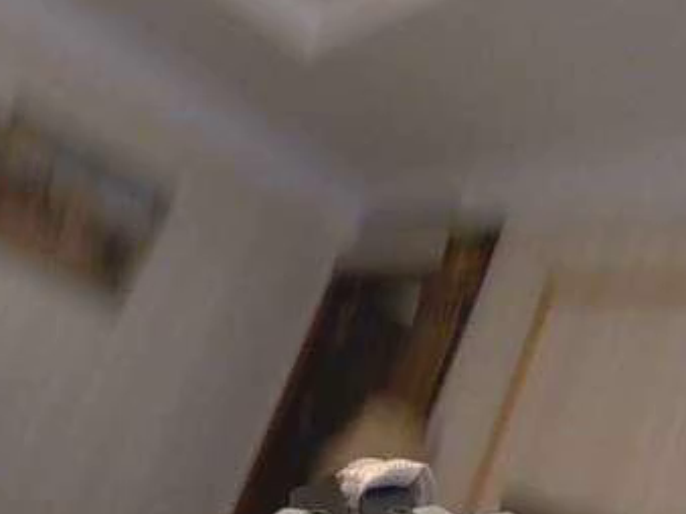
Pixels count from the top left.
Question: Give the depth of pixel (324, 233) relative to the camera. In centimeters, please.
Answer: Its depth is about 428.8 centimeters.

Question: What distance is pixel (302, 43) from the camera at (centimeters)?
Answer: Roughly 312.0 centimeters.

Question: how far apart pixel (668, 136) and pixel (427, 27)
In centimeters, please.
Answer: They're about 90.0 centimeters apart.

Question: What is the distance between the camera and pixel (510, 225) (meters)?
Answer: Estimated at 3.327 meters.

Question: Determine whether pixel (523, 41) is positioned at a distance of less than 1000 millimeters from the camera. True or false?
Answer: false

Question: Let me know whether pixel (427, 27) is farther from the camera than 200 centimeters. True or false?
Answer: true

